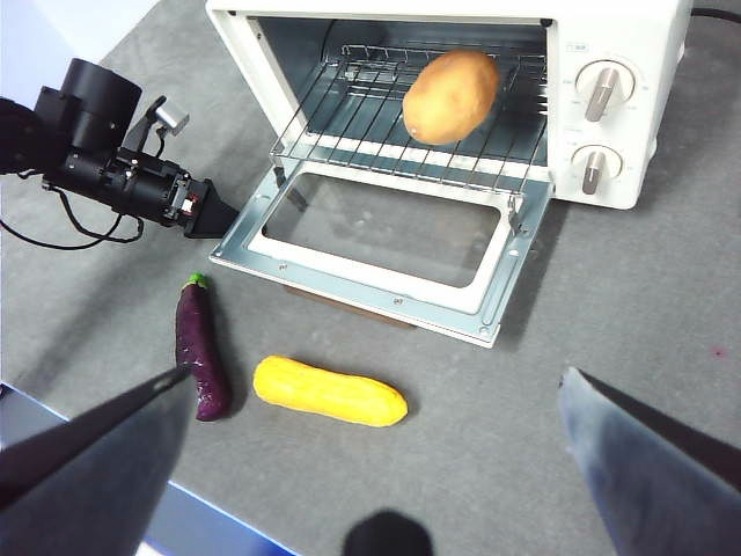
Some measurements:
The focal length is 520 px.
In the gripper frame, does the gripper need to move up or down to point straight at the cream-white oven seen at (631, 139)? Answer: Up
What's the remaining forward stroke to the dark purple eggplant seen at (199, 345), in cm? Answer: 29.9 cm
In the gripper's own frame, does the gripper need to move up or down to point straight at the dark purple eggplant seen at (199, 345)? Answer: Down
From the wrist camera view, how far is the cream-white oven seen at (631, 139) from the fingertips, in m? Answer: 0.328 m
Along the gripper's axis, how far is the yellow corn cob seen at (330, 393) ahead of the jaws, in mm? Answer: 236 mm
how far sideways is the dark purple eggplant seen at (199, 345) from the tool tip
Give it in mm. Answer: 160 mm to the left
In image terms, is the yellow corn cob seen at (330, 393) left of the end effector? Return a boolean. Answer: True
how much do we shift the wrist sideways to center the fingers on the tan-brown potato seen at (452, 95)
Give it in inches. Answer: 2.3 in to the right
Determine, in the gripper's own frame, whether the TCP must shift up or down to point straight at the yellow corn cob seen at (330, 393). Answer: Down
